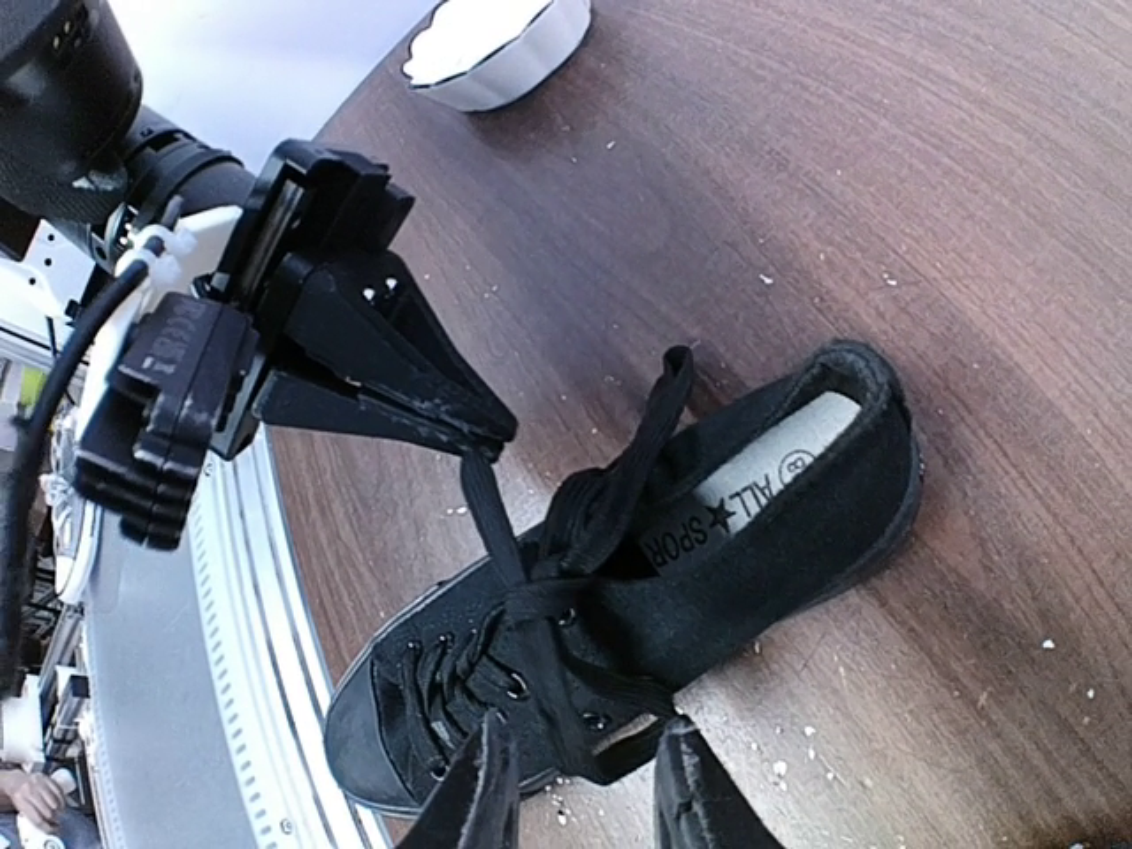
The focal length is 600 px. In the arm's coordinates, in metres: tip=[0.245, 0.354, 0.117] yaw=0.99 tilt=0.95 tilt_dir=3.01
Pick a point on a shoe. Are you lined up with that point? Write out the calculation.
Shoe: at (669, 552)
Where the gripper would land if it went straight down: (753, 698)
Gap right in the picture: about -0.005 m
Gap up in the picture: about 0.042 m
Picture right, in the arm's axes = (cos(yaw), sin(yaw)) = (cos(0.99), sin(0.99)) = (0.549, 0.836)
Picture up, in the arm's axes = (-sin(yaw), cos(yaw)) = (-0.836, 0.549)
Move = gap right * picture right + gap up * picture up = -0.005 * (0.549, 0.836) + 0.042 * (-0.836, 0.549) = (-0.038, 0.019) m
Goal = tip + move = (0.245, 0.354) + (-0.038, 0.019) = (0.207, 0.373) m
Length of the move = sqrt((-0.038)^2 + 0.019^2) = 0.042 m
Lined up (within 0.02 m)? 0.042 >= 0.02, so no
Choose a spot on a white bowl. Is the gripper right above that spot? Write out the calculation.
White bowl: at (485, 52)
Where the gripper would land if it went straight down: (753, 698)
Gap right in the picture: about -0.086 m
Gap up in the picture: about 0.330 m
Picture right, in the arm's axes = (cos(yaw), sin(yaw)) = (cos(0.99), sin(0.99)) = (0.549, 0.836)
Picture up, in the arm's axes = (-sin(yaw), cos(yaw)) = (-0.836, 0.549)
Move = gap right * picture right + gap up * picture up = -0.086 * (0.549, 0.836) + 0.330 * (-0.836, 0.549) = (-0.323, 0.109) m
Goal = tip + move = (0.245, 0.354) + (-0.323, 0.109) = (-0.078, 0.463) m
Length of the move = sqrt((-0.323)^2 + 0.109^2) = 0.341 m
Lined up (within 0.02 m)? 0.341 >= 0.02, so no
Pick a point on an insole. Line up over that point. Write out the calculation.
Insole: at (740, 487)
Where the gripper would land if it went straight down: (753, 698)
Gap right in the picture: about 0.016 m (measured parallel to the ground, though from here the point appears left of the landing spot)
Gap up in the picture: about 0.056 m
Picture right, in the arm's axes = (cos(yaw), sin(yaw)) = (cos(0.99), sin(0.99)) = (0.549, 0.836)
Picture up, in the arm's axes = (-sin(yaw), cos(yaw)) = (-0.836, 0.549)
Move = gap right * picture right + gap up * picture up = 0.016 * (0.549, 0.836) + 0.056 * (-0.836, 0.549) = (-0.038, 0.044) m
Goal = tip + move = (0.245, 0.354) + (-0.038, 0.044) = (0.207, 0.398) m
Length of the move = sqrt((-0.038)^2 + 0.044^2) = 0.058 m
Lined up before the move (within 0.02 m)? 0.058 >= 0.02, so no
